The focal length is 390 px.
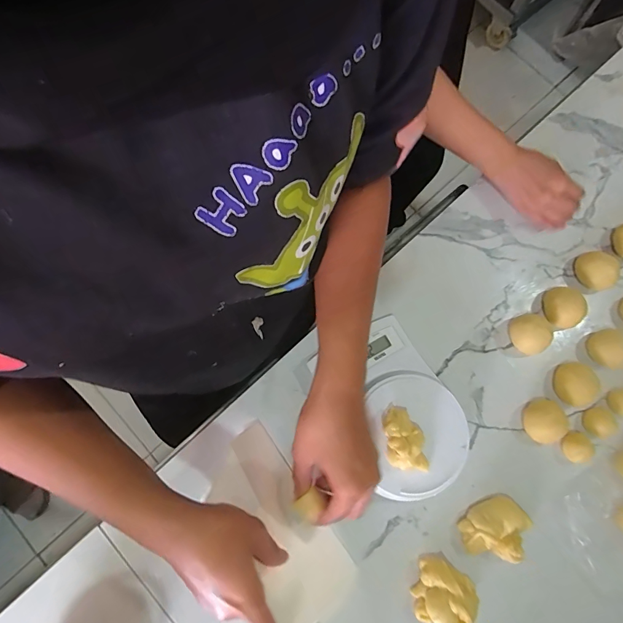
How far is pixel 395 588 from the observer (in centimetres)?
42.7

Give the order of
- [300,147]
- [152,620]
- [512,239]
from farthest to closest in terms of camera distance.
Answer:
[512,239] → [152,620] → [300,147]

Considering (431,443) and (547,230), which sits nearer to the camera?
(431,443)

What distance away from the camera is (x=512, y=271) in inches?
20.03

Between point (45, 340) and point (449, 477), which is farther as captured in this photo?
point (449, 477)

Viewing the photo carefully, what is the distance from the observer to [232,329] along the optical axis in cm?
31.2

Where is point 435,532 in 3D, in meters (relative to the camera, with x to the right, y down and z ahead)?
(0.137, 0.244, 0.434)

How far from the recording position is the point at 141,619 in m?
0.40

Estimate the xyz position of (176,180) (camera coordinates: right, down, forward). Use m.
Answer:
(-0.056, -0.054, 0.164)

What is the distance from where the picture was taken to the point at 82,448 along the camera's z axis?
0.31 meters

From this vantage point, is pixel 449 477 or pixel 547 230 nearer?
pixel 449 477

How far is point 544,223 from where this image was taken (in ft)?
1.67

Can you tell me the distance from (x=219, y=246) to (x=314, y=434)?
20.3 cm

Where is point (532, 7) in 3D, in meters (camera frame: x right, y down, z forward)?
(0.957, -1.319, 1.702)

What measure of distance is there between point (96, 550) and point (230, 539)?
0.21 meters

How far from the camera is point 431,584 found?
406 millimetres

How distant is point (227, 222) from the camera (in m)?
0.19

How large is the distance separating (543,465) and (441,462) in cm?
13.4

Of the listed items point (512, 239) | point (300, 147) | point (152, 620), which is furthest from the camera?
point (512, 239)

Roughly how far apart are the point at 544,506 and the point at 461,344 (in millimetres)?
199

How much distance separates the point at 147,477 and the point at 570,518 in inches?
17.56

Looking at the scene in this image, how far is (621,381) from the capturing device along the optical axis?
1.580ft

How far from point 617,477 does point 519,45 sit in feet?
5.91
